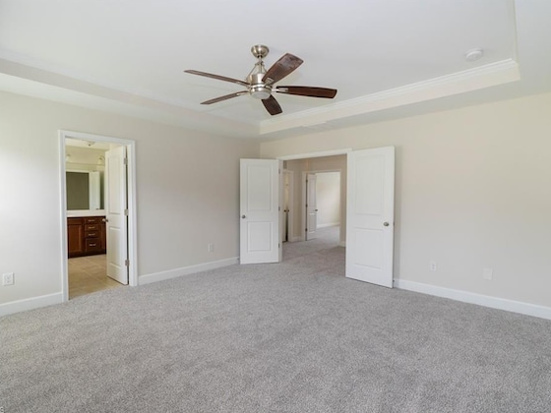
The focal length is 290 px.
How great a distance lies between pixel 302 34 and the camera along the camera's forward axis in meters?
2.36

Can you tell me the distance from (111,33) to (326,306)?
344cm

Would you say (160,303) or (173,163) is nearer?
(160,303)

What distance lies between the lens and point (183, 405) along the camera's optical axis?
6.00 ft

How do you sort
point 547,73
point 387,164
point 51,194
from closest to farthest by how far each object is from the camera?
point 547,73 < point 51,194 < point 387,164

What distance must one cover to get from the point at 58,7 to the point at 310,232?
769 cm

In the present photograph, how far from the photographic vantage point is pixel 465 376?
211cm

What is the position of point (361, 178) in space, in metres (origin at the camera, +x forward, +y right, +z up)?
(4.42, 1.33, 0.43)

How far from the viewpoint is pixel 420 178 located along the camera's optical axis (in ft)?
13.0

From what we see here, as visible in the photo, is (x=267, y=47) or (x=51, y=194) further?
(x=51, y=194)

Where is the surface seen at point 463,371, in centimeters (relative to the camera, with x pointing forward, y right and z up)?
(217, 143, -125)

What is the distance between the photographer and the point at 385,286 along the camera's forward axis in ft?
13.7

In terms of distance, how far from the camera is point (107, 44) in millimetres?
2555

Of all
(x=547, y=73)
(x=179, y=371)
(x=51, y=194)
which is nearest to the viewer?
(x=179, y=371)

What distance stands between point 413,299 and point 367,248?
0.98 metres

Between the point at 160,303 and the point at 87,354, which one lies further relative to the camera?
the point at 160,303

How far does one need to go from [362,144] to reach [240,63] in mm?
2393

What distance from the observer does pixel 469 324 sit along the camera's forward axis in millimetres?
2957

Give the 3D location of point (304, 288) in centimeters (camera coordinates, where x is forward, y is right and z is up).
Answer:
(409, 42, -117)

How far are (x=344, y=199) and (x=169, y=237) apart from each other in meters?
4.88

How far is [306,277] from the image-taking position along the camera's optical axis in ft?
15.2

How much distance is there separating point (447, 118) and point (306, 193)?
17.0ft

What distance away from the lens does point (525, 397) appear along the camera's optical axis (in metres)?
1.89
